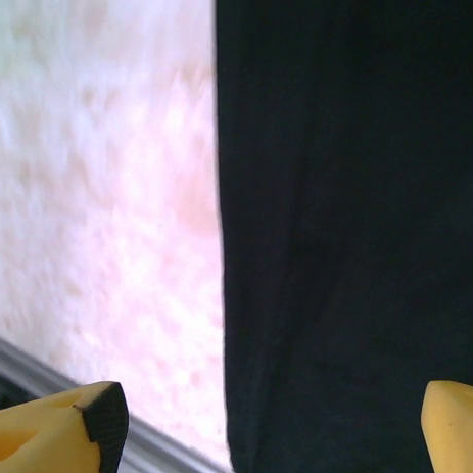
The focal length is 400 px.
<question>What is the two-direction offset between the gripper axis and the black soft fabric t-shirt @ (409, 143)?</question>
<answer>Right: 6.0 centimetres, up: 3.8 centimetres.</answer>
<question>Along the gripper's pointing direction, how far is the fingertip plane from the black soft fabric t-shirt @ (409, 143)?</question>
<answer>Roughly 10.9 centimetres.</answer>
